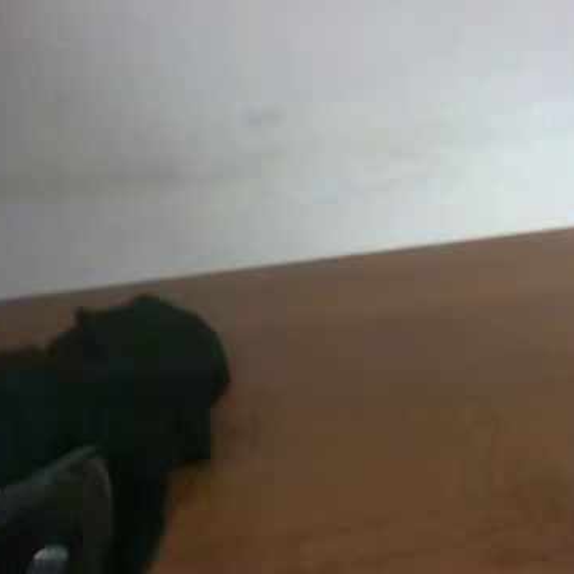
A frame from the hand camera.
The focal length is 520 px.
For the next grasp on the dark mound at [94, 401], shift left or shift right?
left
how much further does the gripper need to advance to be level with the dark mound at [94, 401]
17.9 centimetres
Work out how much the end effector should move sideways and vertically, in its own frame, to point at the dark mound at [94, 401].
16.4 centimetres left; 12.7 centimetres down
